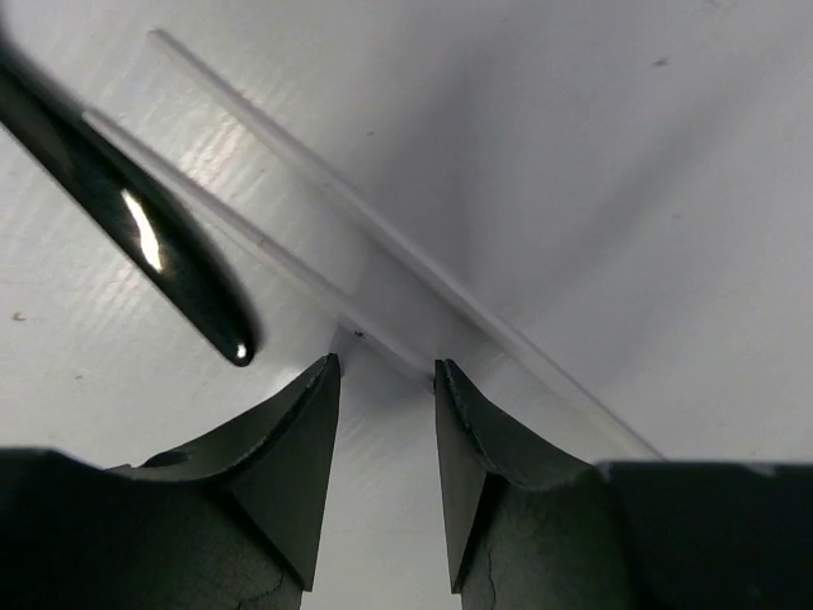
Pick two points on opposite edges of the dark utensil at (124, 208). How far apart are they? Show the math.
Physical size ≈ 1.8 cm
Edges: (103, 229), (154, 181)
Size in the image = √((154 − 103)² + (229 − 181)²) = 70 px
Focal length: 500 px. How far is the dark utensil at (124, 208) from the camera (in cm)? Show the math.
Depth = focal length × physical size ÷ size in the image = 500 × 1.8 ÷ 70 = 12.9 cm
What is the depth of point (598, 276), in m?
0.144
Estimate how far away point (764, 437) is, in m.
0.175
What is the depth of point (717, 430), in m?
0.172
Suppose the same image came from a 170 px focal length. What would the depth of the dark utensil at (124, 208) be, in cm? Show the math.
Depth = focal length × physical size ÷ size in the image = 170 × 1.8 ÷ 70 = 4.4 cm
